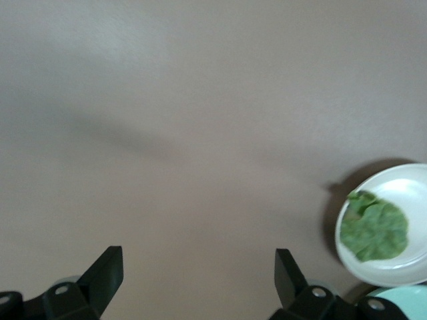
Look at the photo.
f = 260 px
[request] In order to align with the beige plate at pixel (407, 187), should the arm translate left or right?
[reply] right
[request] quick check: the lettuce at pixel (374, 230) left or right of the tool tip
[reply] right
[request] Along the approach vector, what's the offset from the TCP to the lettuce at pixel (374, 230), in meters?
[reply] around 0.210m
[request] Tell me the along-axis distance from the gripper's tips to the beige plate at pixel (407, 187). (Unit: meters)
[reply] around 0.220m
